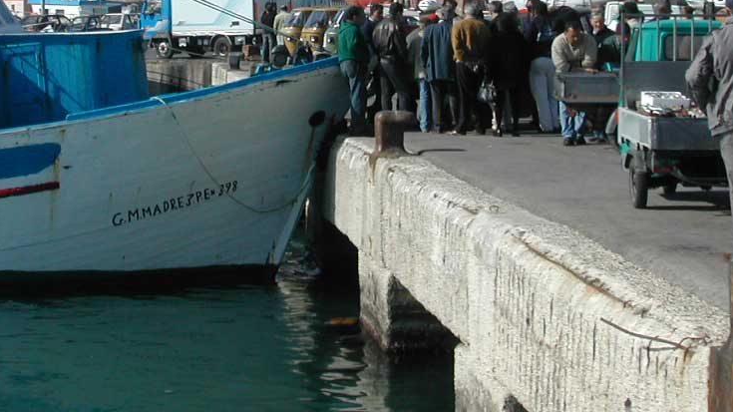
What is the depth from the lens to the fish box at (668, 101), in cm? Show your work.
Edge pixels: (638, 102), (691, 102)
Actual size parallel to the image plane ≈ 38.7 cm
Apparent size = 691 - 638 = 53 px
Focal length ≈ 1360 px
Depth = focal length × actual size / apparent size = 1360 × 38.7 / 53 = 993.1 cm
